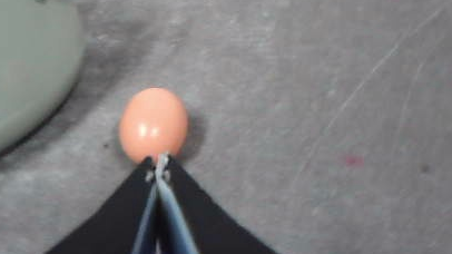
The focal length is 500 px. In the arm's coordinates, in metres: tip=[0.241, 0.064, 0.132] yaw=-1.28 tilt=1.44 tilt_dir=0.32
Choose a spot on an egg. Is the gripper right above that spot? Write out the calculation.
Egg: pixel (154, 120)
Spot straight below the gripper: below the picture
Gap right in the picture ≈ -0.019 m
Gap up in the picture ≈ 0.151 m
Picture right, in the arm's axes = (cos(yaw), sin(yaw)) = (cos(-1.28), sin(-1.28)) = (0.287, -0.958)
Picture up, in the arm's axes = (-sin(yaw), cos(yaw)) = (0.958, 0.287)
Move = gap right * picture right + gap up * picture up = -0.019 * (0.287, -0.958) + 0.151 * (0.958, 0.287) = (0.139, 0.062) m
New position = tip + move = (0.241, 0.064) + (0.139, 0.062) = (0.380, 0.126) m
Distance to move = sqrt(0.139^2 + 0.062^2) = 0.152 m
Lined up (within 0.02 m)? 0.152 >= 0.02, so no
